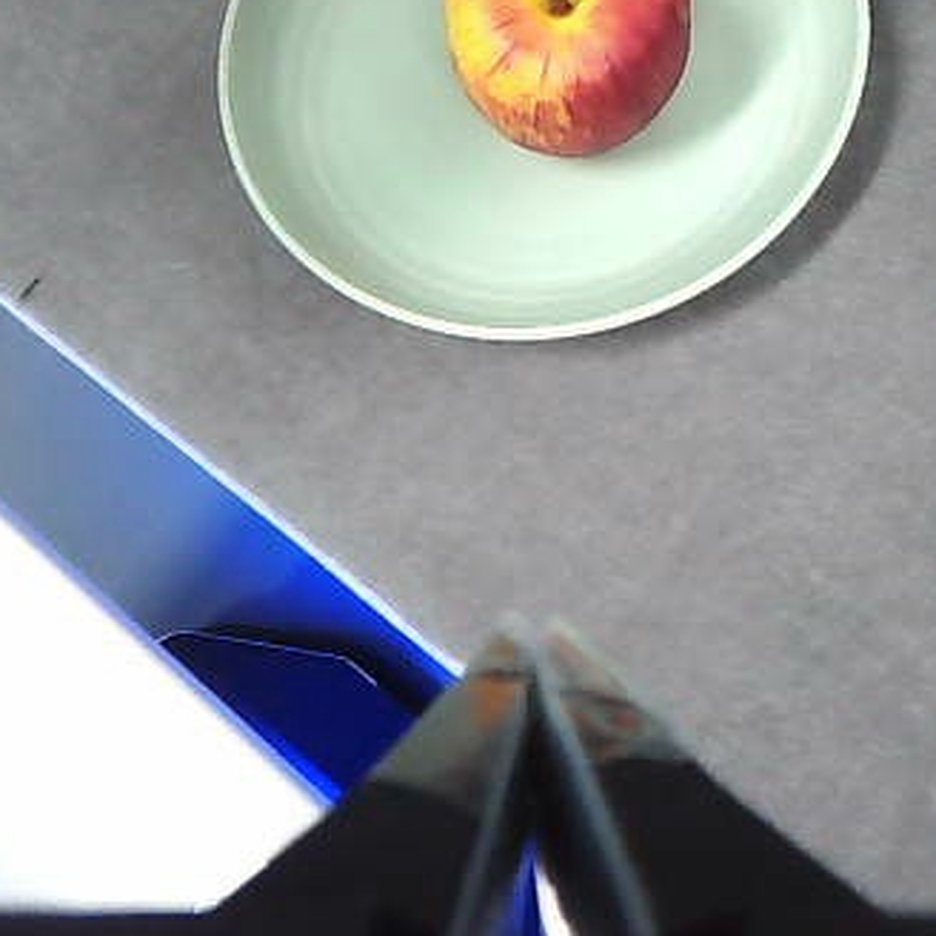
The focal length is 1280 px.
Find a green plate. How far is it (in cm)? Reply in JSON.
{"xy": [466, 232], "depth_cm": 40.3}
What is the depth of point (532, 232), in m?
0.401
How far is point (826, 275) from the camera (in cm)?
38.5
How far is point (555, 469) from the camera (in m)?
0.377
